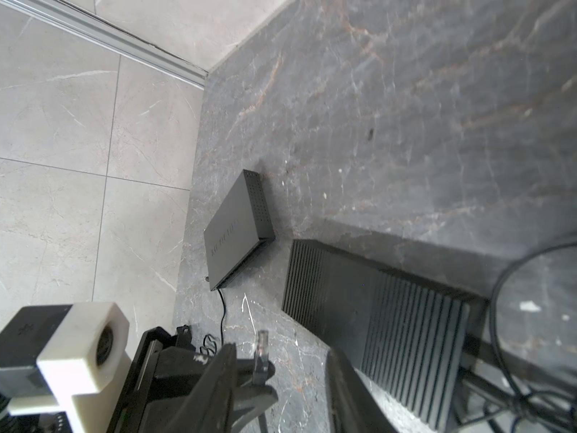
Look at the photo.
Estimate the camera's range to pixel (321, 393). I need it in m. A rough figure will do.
Approximately 0.22 m.
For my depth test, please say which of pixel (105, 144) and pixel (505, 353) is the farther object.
Pixel (105, 144) is the farther one.
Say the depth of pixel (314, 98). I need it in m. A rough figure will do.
Maybe 0.26 m.
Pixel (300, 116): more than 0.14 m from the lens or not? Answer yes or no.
Yes
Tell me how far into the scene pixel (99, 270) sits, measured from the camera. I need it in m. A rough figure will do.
0.60 m.
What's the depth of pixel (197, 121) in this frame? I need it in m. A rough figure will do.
That's 0.68 m.
